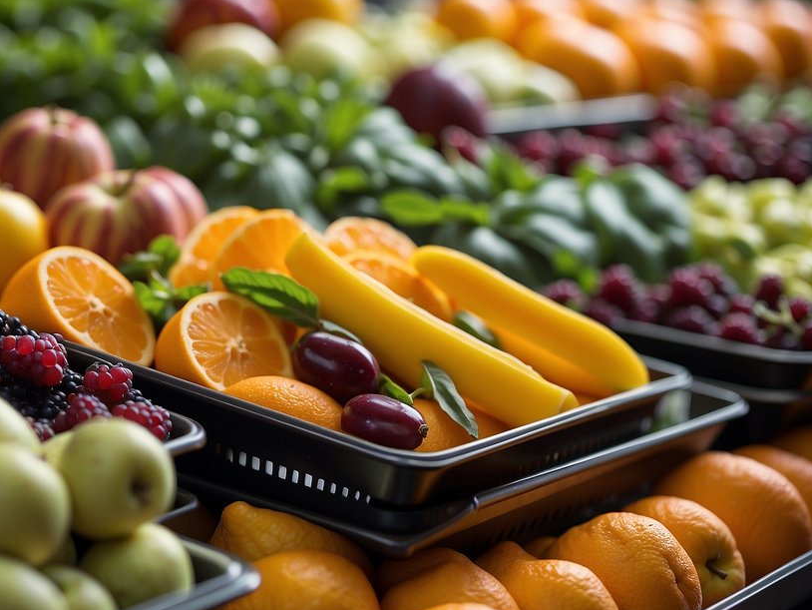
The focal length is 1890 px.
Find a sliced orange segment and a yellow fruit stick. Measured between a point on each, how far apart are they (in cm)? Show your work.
Sliced orange segment: pixel (82, 303), depth ≈ 98.9 cm
Yellow fruit stick: pixel (421, 337), depth ≈ 97.2 cm
Difference across the image ≈ 17.7 cm
Depth difference = 98.9 - 97.2 = 1.7 cm
Straight-line distance = √(difference across the image² + depth difference²) = √(17.7² + 1.7²) = 17.8 cm
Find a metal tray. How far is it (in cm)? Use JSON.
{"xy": [381, 468], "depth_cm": 88.0}
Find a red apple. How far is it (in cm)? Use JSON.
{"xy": [124, 211], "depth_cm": 111.6}
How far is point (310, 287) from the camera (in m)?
0.994
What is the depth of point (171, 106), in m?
1.396
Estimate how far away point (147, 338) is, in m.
0.995
